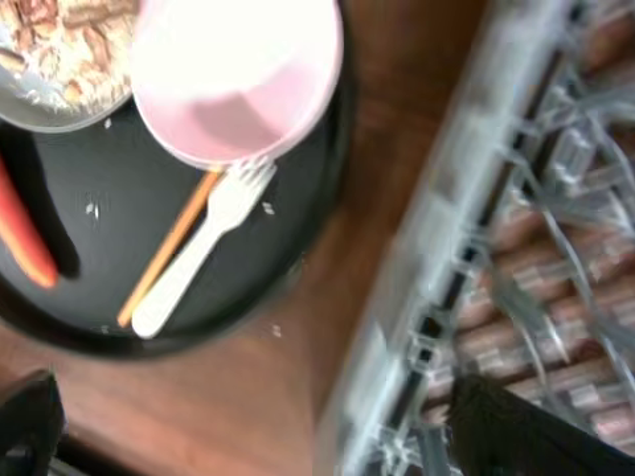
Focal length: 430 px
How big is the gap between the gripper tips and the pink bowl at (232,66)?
~20.6 centimeters
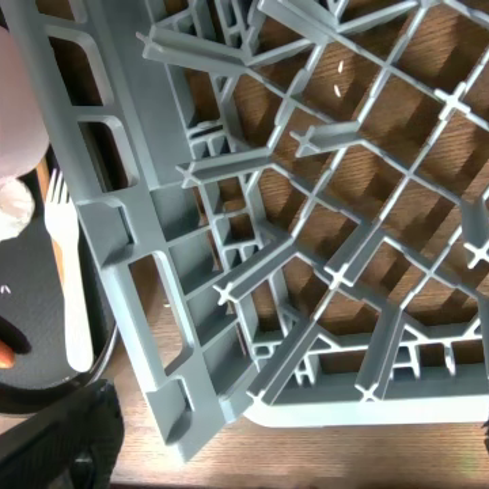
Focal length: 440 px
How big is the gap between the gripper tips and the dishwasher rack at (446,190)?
~17.5 centimeters
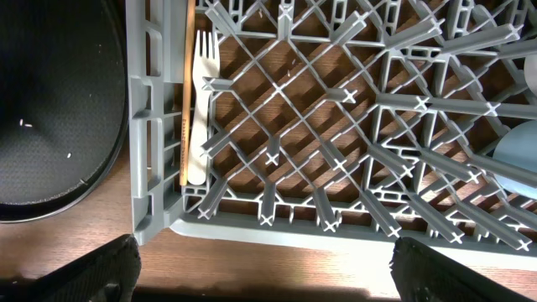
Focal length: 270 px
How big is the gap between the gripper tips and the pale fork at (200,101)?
~21.3 centimeters
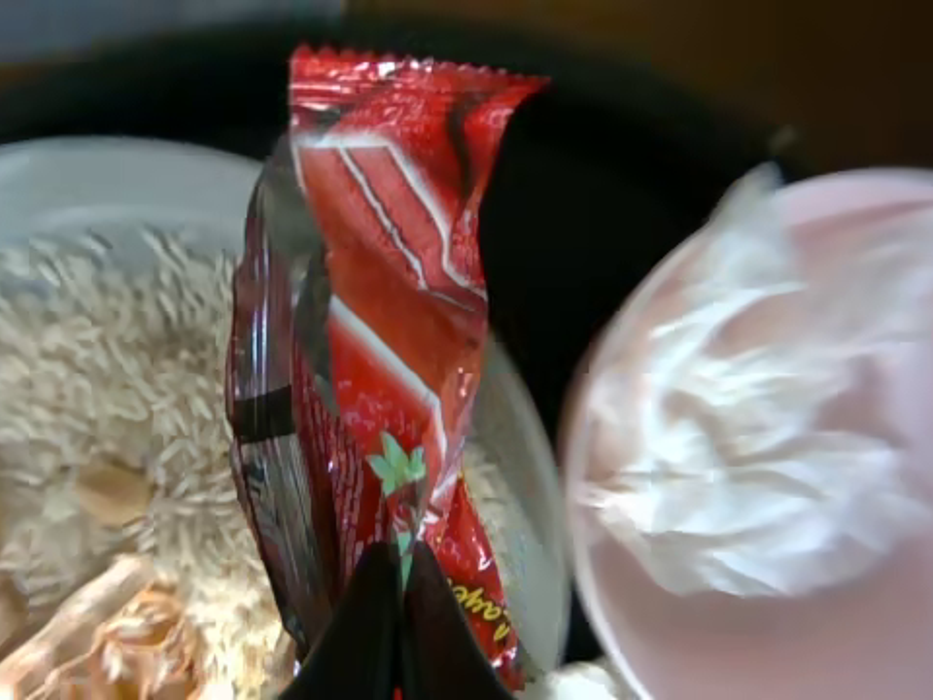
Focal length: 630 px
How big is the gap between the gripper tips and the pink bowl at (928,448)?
~12.8 centimeters
